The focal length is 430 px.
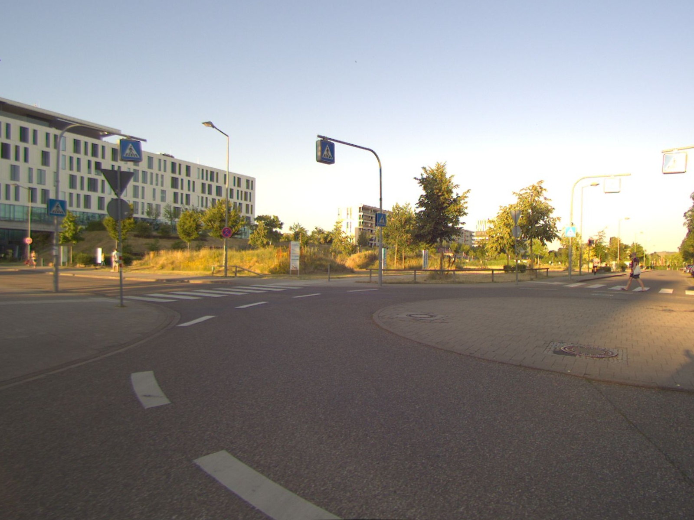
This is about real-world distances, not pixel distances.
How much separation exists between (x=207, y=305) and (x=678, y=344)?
11414 millimetres

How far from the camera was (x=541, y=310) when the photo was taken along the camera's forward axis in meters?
11.6

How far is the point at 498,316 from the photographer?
10.2 meters

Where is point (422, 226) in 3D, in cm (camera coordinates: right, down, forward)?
(430, -183, 2398)

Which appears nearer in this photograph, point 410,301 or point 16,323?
point 16,323

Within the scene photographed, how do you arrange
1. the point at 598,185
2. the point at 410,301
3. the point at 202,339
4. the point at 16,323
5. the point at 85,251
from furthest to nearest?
1. the point at 85,251
2. the point at 598,185
3. the point at 410,301
4. the point at 16,323
5. the point at 202,339

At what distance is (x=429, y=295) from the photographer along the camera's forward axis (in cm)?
1579

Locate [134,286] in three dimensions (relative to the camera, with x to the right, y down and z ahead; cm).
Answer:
(-961, 116, 1985)

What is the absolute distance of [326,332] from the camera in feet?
27.1

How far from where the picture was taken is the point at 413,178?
25.4m

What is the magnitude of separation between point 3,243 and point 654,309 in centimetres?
9660

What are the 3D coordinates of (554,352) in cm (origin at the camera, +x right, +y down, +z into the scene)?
(326, 139, 654)

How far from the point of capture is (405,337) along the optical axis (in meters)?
7.64

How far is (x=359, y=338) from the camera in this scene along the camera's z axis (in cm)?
772

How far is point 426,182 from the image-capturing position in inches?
998

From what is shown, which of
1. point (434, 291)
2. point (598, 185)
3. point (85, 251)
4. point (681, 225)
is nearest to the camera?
point (434, 291)

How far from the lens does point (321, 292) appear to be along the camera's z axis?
53.8 ft

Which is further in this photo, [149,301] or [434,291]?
[434,291]

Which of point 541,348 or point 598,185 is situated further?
point 598,185

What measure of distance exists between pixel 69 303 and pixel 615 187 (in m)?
27.0

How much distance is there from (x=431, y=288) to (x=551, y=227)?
1625 cm

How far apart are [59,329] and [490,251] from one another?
126 feet

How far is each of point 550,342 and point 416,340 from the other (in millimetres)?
2333
